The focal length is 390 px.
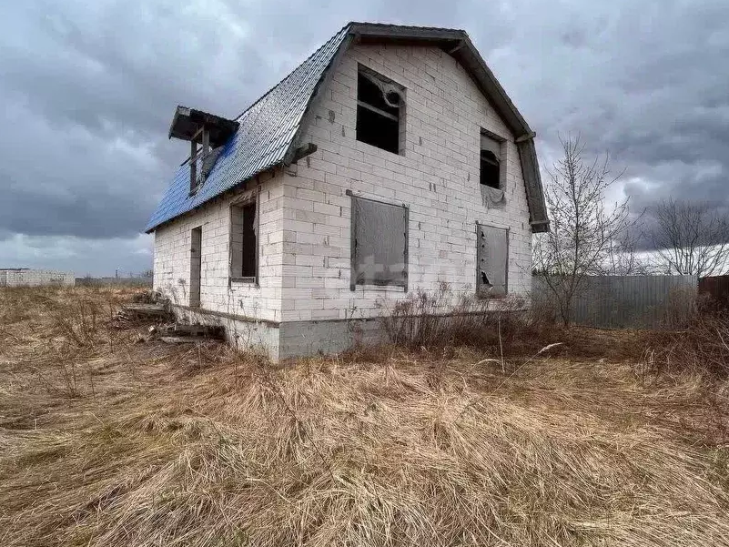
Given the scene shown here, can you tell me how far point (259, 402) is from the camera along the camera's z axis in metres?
4.40

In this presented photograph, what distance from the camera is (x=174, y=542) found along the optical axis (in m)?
2.20

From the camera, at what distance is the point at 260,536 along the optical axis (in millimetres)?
2157

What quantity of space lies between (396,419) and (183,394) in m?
2.88

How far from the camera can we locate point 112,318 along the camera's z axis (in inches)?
452

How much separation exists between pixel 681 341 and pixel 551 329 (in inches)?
170

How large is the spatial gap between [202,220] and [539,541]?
992cm

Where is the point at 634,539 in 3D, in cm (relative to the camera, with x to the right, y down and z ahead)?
(149, 147, 197)

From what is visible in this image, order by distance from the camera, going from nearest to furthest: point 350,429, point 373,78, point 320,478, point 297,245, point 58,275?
1. point 320,478
2. point 350,429
3. point 297,245
4. point 373,78
5. point 58,275

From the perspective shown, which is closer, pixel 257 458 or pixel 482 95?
pixel 257 458

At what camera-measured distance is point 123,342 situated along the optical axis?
8.83 meters

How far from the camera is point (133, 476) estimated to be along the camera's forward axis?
2.91m

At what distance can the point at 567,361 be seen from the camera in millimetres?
6623

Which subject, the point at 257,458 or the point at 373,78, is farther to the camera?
the point at 373,78

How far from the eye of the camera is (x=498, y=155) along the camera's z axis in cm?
1066

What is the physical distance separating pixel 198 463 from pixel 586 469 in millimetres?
2902

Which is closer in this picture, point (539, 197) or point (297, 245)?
point (297, 245)

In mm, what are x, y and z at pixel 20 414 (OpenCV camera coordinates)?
(-3637, 1511, 4486)

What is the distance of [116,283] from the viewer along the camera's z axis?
3066cm

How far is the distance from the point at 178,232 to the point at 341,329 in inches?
283

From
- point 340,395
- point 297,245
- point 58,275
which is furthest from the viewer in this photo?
point 58,275

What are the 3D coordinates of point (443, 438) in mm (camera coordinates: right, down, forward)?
(695, 1425, 3267)

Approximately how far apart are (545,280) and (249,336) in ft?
30.8
